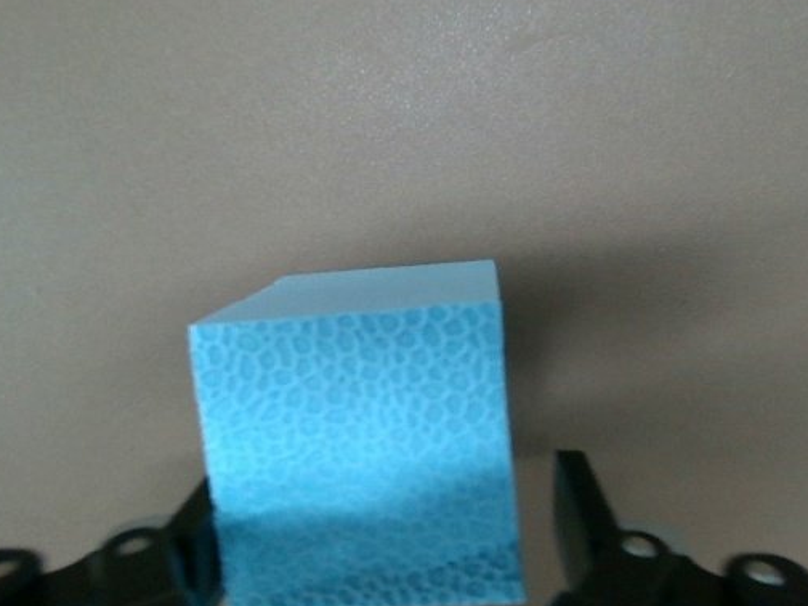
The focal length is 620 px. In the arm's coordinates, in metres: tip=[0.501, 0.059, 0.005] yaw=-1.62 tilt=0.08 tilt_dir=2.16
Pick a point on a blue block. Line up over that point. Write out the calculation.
Blue block: at (350, 387)
Where the gripper would land: (406, 472)
Error right in the picture ≈ -0.003 m
Error up in the picture ≈ 0.042 m
Picture right, in the arm's axes = (cos(yaw), sin(yaw)) = (cos(-1.62), sin(-1.62)) = (-0.049, -0.999)
Picture up, in the arm's axes = (-sin(yaw), cos(yaw)) = (0.999, -0.049)
Move = error right * picture right + error up * picture up = -0.003 * (-0.049, -0.999) + 0.042 * (0.999, -0.049) = (0.042, 0.001) m
New position = tip + move = (0.501, 0.059) + (0.042, 0.001) = (0.543, 0.060) m
Length of the move = sqrt(0.042^2 + 0.001^2) = 0.042 m
Lined up to begin with (within 0.02 m)? 0.042 >= 0.02, so no
